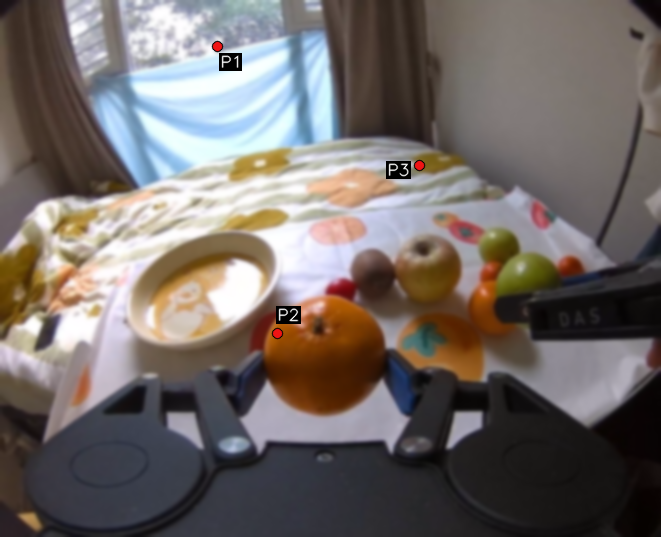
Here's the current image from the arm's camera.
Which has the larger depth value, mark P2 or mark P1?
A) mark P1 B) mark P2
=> A
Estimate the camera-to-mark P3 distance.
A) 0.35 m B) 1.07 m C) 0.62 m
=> B
